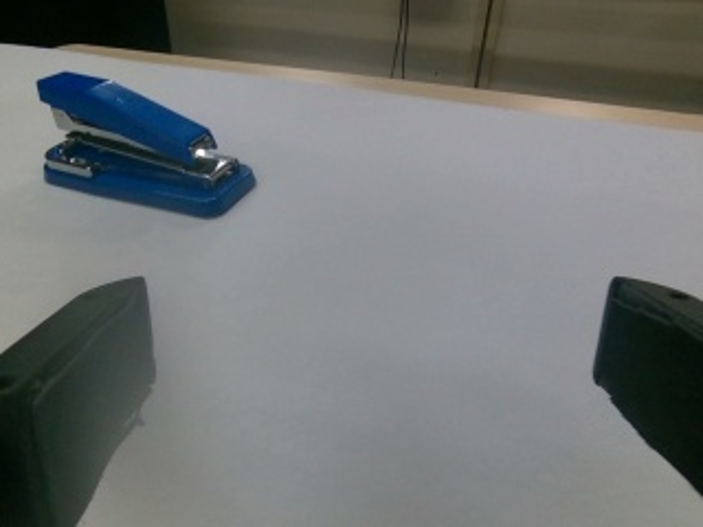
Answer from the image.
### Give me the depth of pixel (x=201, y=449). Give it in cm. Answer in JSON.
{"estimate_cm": 15.5}

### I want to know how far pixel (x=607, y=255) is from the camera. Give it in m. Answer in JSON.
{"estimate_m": 0.235}

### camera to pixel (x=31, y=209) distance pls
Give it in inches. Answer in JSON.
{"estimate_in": 10.4}

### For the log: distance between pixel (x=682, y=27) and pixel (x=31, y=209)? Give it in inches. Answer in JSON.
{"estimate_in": 59.2}

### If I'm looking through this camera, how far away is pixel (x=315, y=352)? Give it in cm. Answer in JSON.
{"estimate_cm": 18.7}

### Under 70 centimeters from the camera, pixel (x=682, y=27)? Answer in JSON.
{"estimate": false}

